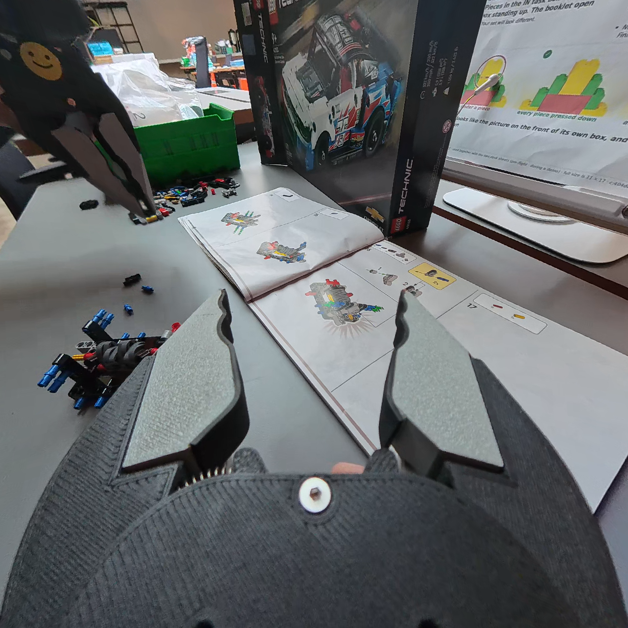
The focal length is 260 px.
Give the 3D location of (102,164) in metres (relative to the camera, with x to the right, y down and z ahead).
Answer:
(-0.222, -0.157, 0.277)

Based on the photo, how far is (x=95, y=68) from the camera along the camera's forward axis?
531 millimetres

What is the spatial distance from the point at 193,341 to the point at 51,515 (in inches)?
2.08

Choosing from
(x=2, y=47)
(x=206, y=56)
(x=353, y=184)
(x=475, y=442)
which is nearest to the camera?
(x=475, y=442)

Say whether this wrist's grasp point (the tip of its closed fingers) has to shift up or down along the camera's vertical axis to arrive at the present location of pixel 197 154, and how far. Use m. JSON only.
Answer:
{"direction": "up", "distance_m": 0.315}

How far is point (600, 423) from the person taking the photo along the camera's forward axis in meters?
0.163

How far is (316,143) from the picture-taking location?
0.433 metres

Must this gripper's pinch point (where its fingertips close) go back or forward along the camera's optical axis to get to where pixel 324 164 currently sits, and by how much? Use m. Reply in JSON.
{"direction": "forward", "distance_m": 0.278}

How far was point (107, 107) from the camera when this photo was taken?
273mm

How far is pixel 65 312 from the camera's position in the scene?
28.2cm

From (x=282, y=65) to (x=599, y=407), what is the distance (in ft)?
1.998

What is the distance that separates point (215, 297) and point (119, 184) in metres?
0.275

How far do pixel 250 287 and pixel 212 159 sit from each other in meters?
0.449

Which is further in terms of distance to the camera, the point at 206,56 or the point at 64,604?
the point at 206,56

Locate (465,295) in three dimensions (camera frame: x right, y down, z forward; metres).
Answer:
(0.145, -0.018, 0.252)

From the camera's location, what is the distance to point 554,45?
250 mm

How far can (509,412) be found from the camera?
0.231ft

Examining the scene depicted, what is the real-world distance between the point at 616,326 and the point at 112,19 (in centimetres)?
813.4

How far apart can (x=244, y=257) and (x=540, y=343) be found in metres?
0.300

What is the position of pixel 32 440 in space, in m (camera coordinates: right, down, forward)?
(-0.198, 0.089, 0.185)

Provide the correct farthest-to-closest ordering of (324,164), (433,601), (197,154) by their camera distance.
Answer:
1. (197,154)
2. (324,164)
3. (433,601)

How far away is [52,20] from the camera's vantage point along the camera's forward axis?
0.182 metres

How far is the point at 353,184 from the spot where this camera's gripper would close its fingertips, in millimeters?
283

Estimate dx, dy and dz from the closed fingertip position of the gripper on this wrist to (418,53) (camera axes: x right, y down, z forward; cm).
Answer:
(8.8, -20.4, 6.7)

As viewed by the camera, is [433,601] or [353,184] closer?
[433,601]

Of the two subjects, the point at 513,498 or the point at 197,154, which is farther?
the point at 197,154

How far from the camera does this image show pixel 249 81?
0.513 metres
